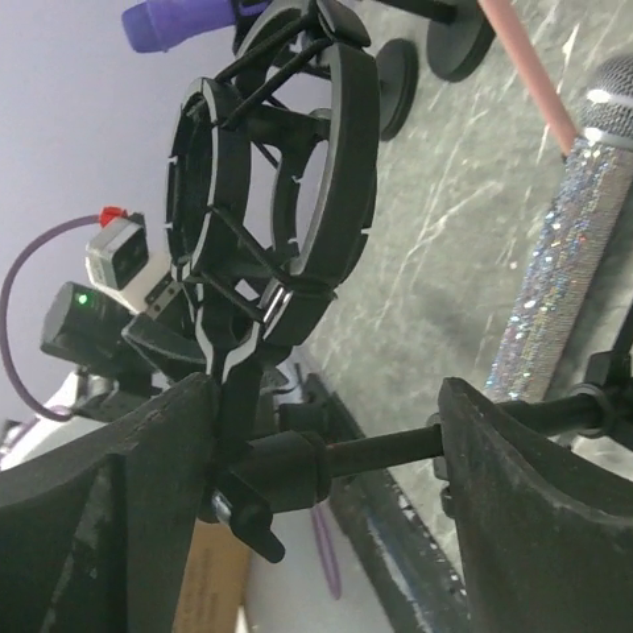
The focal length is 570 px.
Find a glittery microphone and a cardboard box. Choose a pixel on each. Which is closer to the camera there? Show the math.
Glittery microphone: at (632, 89), depth ≈ 30.4 cm
Cardboard box: at (212, 592), depth ≈ 108.0 cm
Comparison: 30.4 < 108.0
Closer to the camera: glittery microphone
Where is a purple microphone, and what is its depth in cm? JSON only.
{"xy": [169, 27], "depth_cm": 55.9}
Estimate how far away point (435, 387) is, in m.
0.533
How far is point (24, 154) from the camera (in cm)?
78.3
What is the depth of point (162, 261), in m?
0.475
